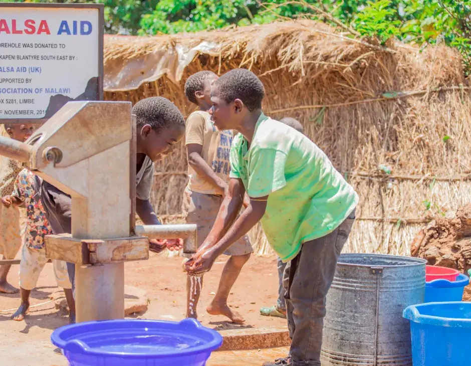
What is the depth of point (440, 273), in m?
4.230
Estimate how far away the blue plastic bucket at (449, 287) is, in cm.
389.5
